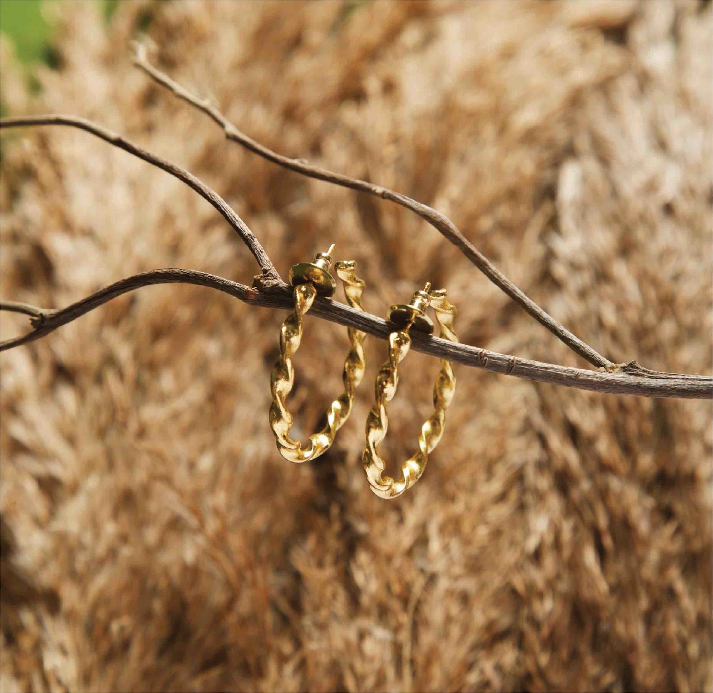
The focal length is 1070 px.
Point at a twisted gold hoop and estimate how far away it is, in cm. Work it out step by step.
Position in the image: (291, 342)
Edges: (299, 462), (331, 248)
Apparent size = sqrt((331 - 299)^2 + (462 - 248)^2) = 216 px
True size ≈ 3.4 cm
Distance = focal length * true size / apparent size = 1070 * 3.4 / 216 = 16.8 cm
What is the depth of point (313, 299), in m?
0.17
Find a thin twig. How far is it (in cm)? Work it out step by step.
Position in the image: (379, 192)
Edges: (133, 56), (611, 363)
Apparent size = sqrt((611 - 133)^2 + (363 - 56)^2) = 568 px
True size ≈ 9.8 cm
Distance = focal length * true size / apparent size = 1070 * 9.8 / 568 = 18.5 cm
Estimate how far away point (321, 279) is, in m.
0.17
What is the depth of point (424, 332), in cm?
17.2
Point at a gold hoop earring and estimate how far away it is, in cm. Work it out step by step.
Position in the image: (389, 390)
Edges: (387, 497), (430, 285)
Apparent size = sqrt((430 - 387)^2 + (497 - 285)^2) = 216 px
True size ≈ 3.4 cm
Distance = focal length * true size / apparent size = 1070 * 3.4 / 216 = 16.8 cm
